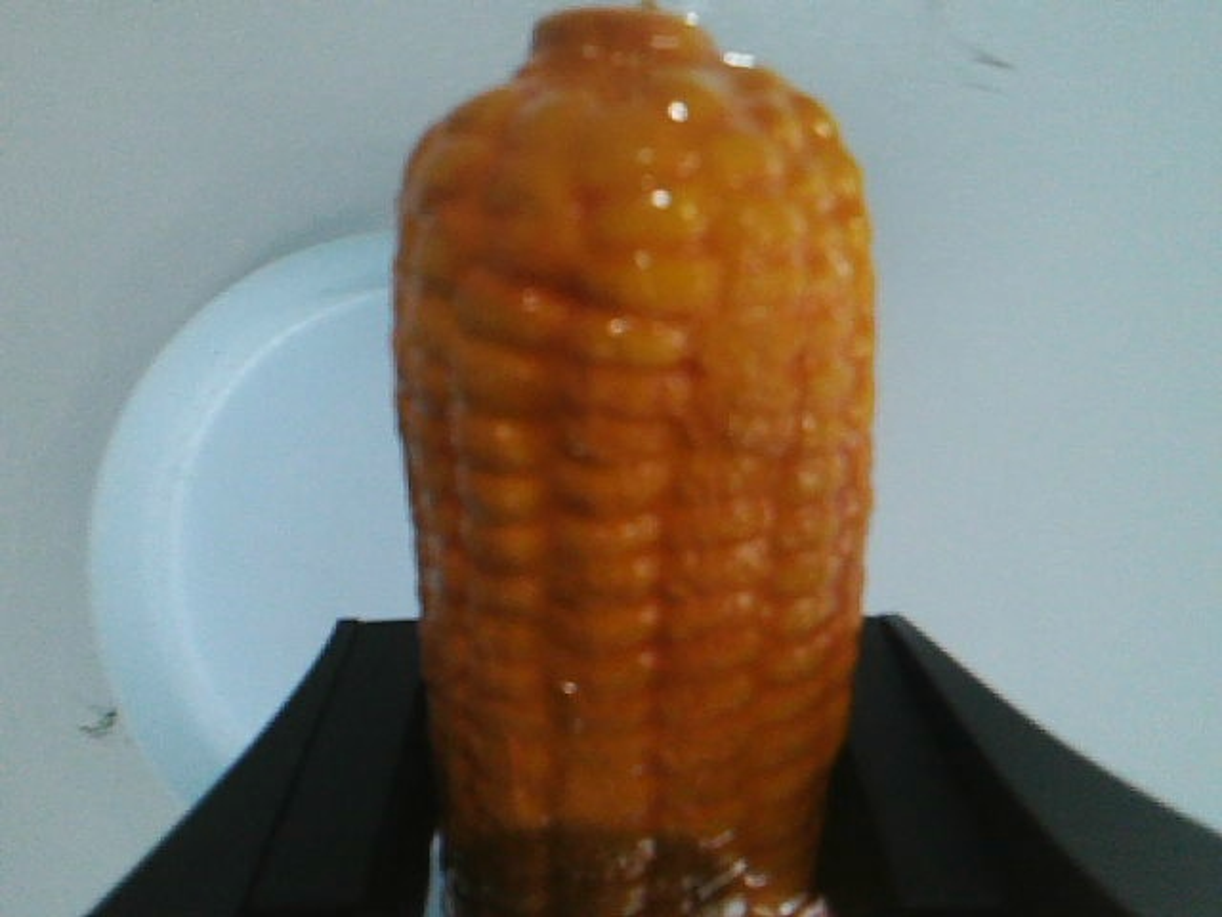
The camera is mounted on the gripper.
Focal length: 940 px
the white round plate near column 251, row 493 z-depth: 10.3 in
